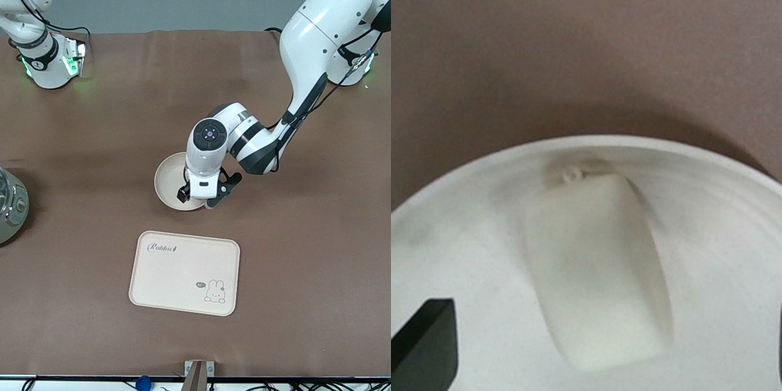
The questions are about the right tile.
<question>Is the bun seen at (598, 271) small enough across to fit a 0.07 m opening? Yes or no?</question>
<answer>Yes</answer>
<question>What's the physical length of the bun seen at (598, 271)?</question>
<answer>That's around 0.069 m.</answer>
<question>distance camera the bun seen at (598, 271)</question>
<answer>It's about 0.182 m away.</answer>
